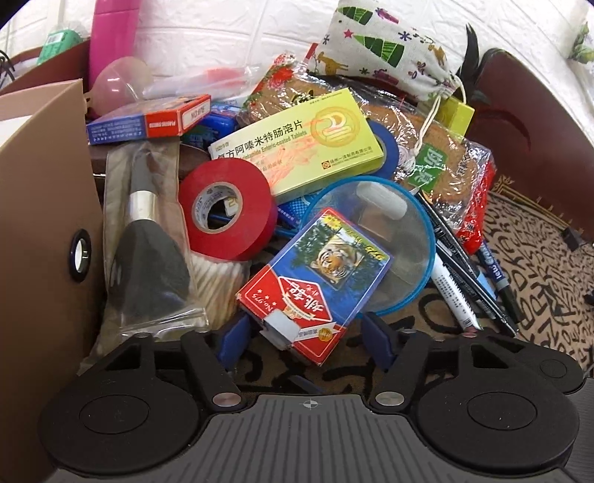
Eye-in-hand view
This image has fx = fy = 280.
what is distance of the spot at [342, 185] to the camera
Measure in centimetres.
I'd say 19.5cm.
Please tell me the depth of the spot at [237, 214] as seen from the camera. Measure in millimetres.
Depth: 169mm.
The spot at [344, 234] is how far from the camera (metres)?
It's about 0.178m away.
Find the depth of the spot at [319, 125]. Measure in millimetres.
Approximately 190mm.
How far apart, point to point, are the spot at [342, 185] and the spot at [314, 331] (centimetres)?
Somewhere around 10.6cm.
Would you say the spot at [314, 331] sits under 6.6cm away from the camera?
no
